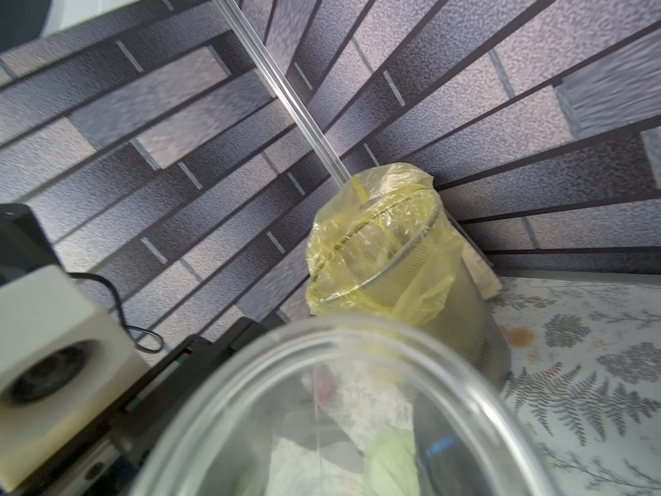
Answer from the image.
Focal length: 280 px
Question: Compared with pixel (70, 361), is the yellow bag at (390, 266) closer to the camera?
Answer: No.

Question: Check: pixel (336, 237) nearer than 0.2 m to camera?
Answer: No.

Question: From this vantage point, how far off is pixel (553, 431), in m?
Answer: ~0.326 m.

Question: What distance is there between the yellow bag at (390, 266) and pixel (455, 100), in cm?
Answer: ~33.9 cm.

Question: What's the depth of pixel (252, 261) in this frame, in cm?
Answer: ~75.8 cm.

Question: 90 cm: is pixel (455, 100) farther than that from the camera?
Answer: No.

